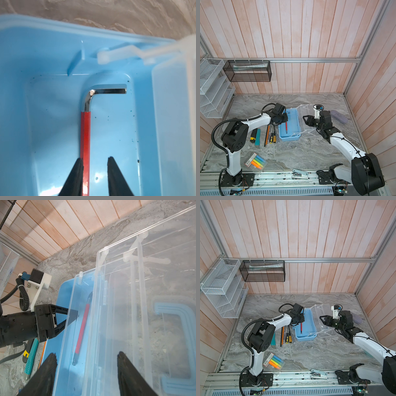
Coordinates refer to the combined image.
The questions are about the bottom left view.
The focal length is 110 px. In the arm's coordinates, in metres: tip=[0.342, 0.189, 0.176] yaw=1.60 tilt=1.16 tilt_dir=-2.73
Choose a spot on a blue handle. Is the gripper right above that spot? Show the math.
Blue handle: pixel (195, 346)
Spot straight below the gripper: (139, 362)
Gap right in the image: about 0.087 m
Gap up in the image: about 0.018 m
Image right, in the arm's axes = (cos(yaw), sin(yaw)) = (cos(1.60), sin(1.60)) = (-0.029, 1.000)
Image up, in the arm's axes = (-sin(yaw), cos(yaw)) = (-1.000, -0.029)
Move = gap right * image right + gap up * image up = 0.087 * (-0.029, 1.000) + 0.018 * (-1.000, -0.029) = (-0.021, 0.086) m
New position = tip + move = (0.342, 0.189) + (-0.021, 0.086) = (0.321, 0.275) m
Length of the move = sqrt((-0.021)^2 + 0.086^2) = 0.089 m
Lined up (within 0.02 m)? 0.089 >= 0.02, so no
